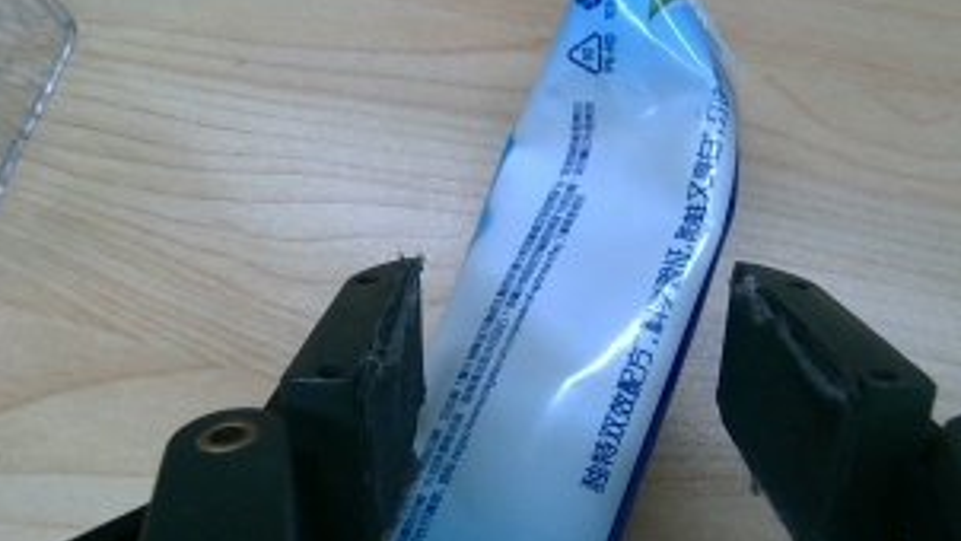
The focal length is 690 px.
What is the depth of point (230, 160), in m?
0.16
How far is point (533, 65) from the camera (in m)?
0.16
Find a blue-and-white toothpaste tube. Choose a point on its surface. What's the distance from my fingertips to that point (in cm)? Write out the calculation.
Where the fingertips would meet: pixel (572, 332), depth ≈ 11.2 cm
Blue-and-white toothpaste tube: pixel (555, 361), depth ≈ 10.3 cm
Forward = object depth − fingertip depth = 10.3 − 11.2 = -0.9 cm
Right of the fingertips ≈ -0.3 cm
Down from the fingertips ≈ 0.4 cm
Straight-line distance = √(forward² + right² + down²) = √((-0.9)² + (-0.3)² + 0.4²) = 1.0 cm
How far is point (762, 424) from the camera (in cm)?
8.9
